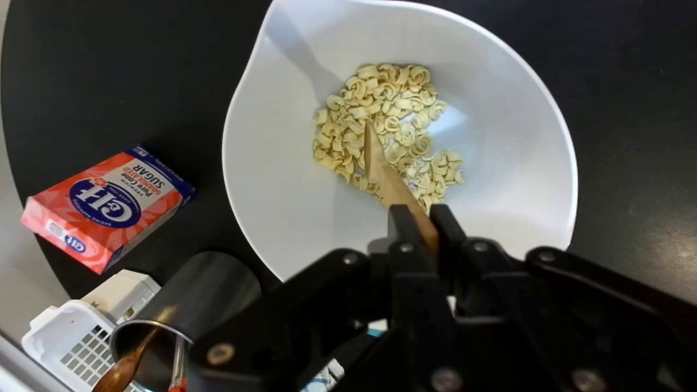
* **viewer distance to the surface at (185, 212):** 59.0 cm.
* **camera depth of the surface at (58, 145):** 58.4 cm.
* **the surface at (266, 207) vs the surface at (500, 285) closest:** The surface at (500, 285).
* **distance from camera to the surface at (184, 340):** 48.5 cm.
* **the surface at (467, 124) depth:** 41.8 cm.
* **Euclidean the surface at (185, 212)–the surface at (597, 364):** 59.2 cm.
